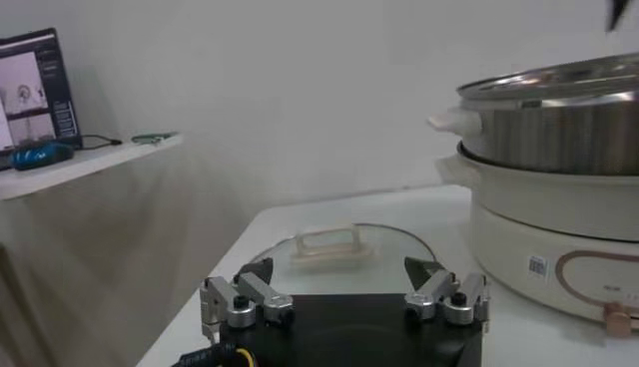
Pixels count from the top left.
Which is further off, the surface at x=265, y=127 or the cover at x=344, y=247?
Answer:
The surface at x=265, y=127.
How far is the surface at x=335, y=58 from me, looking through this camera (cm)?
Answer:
67 centimetres.
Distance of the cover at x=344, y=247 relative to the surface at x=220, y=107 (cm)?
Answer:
47 centimetres.
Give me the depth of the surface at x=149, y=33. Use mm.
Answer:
723 millimetres.
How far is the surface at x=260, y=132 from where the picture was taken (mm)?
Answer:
745 millimetres.
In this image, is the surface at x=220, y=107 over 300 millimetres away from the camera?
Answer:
Yes.
